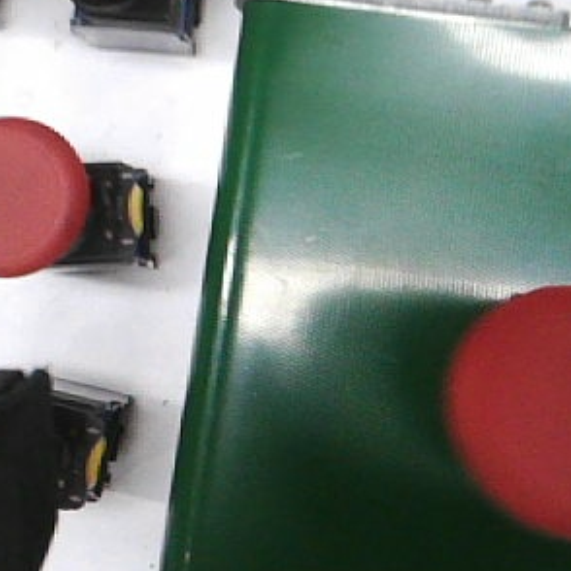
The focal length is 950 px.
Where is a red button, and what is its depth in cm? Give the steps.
Position in the image: (10, 183)
Endpoints: (9, 119), (9, 276)
Span in the image = 276 − 119 = 157 px
Physical span ≈ 3.7 cm
Distance from the camera = focal length × physical span / span in the image = 950 × 3.7 / 157 = 22.4 cm
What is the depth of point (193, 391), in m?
0.23
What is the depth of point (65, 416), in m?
0.25
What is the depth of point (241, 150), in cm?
23.0
